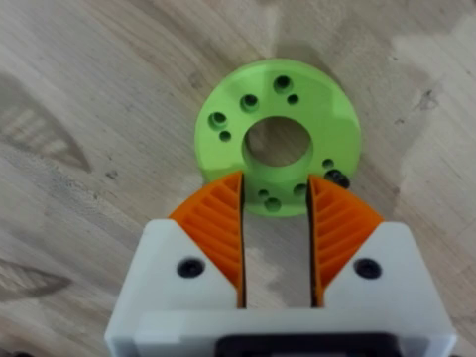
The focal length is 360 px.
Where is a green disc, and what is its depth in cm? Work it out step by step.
Position in the image: (278, 87)
Edges: (231, 172), (337, 86)
Apparent span = √((337 - 231)² + (172 - 86)²) = 136 px
Real span ≈ 7.3 cm
Distance = focal length · real span / apparent span = 360 · 7.3 / 136 = 19.3 cm
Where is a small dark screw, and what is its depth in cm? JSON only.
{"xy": [335, 177], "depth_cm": 19.4}
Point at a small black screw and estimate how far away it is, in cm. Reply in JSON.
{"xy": [368, 269], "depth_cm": 13.8}
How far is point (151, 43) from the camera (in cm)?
18.7
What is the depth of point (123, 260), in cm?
25.5
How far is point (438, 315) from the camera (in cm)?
11.0
